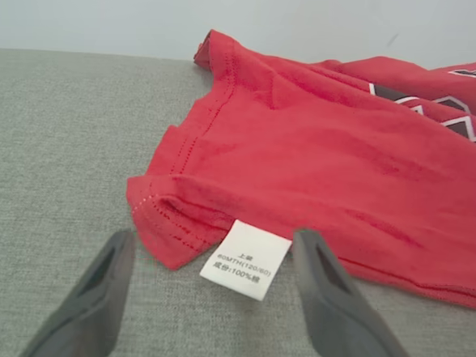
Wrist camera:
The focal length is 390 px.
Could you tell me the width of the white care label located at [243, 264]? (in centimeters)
The white care label located at [243, 264]: about 2.5 centimeters.
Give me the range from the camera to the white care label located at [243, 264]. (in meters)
The depth is 0.156 meters.
